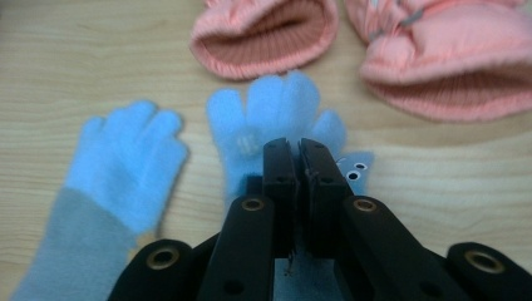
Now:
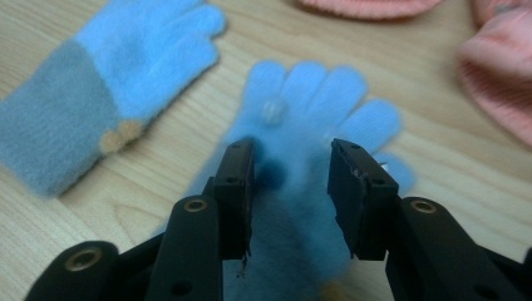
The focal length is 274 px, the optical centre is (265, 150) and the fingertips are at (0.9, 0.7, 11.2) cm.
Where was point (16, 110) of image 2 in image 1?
[47, 268]
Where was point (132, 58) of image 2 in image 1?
[121, 182]
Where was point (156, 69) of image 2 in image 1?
[144, 182]
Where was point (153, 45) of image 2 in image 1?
[134, 164]
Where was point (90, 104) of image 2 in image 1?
[106, 235]
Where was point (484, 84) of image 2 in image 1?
[387, 89]
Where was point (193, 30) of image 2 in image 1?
[160, 136]
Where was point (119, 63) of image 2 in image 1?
[114, 191]
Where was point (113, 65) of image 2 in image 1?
[110, 195]
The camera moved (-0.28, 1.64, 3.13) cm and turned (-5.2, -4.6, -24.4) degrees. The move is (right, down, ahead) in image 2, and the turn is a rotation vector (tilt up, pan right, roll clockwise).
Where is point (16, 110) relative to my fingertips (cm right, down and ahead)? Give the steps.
In image 1: (47, 268)
Lens distortion: small
Corrected for the turn = (47, 268) rotated by (5.2, 4.6, 24.4) degrees = (63, 147)
Disparity in x = 63 - 16 = 47 px
Pixels from centre = 63 - 265 = -202 px
Depth = (focal length · move right - pixels from centre · move ahead) / disparity = (274 · (-0.28) - (-202) · 3.13) / 47 = (-76.72 - (-632.26)) / 47 = 555.54 / 47 = 11.8 cm
Right of the camera = (x - centre x) · depth / focal length = (16 - 265) · 11.8 / 274 = -10.7 cm
Down from the camera = (y - centre y) · depth / focal length = (110 - 150) · 11.8 / 274 = -1.7 cm
From the fingertips = (right, down, depth) - fingertips = (-10.7, -1.7, 11.8) - (0.9, 0.7, 11.2) = (-11.6, -2.4, 0.6) cm
Would closing now pinch that exact spot? no
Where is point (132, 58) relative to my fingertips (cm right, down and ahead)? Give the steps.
In image 1: (121, 182)
Lens distortion: small
Corrected for the turn = (121, 182) rotated by (5.2, 4.6, 24.4) degrees = (152, 101)
Disparity in y = 101 - 58 = 43 px
Pixels from centre = 101 - 150 = -49 px
Depth = (focal length · move down - pixels from centre · move ahead) / disparity = (274 · 1.64 - (-49) · 3.13) / 43 = (449.36 - (-153.37)) / 43 = 602.73 / 43 = 14.0 cm
Right of the camera = (x - centre x) · depth / focal length = (132 - 265) · 14.0 / 274 = -6.8 cm
Down from the camera = (y - centre y) · depth / focal length = (58 - 150) · 14.0 / 274 = -4.7 cm
From the fingertips = (right, down, depth) - fingertips = (-6.8, -4.7, 14.0) - (0.9, 0.7, 11.2) = (-7.7, -5.4, 2.8) cm
Would closing now pinch that exact spot? no
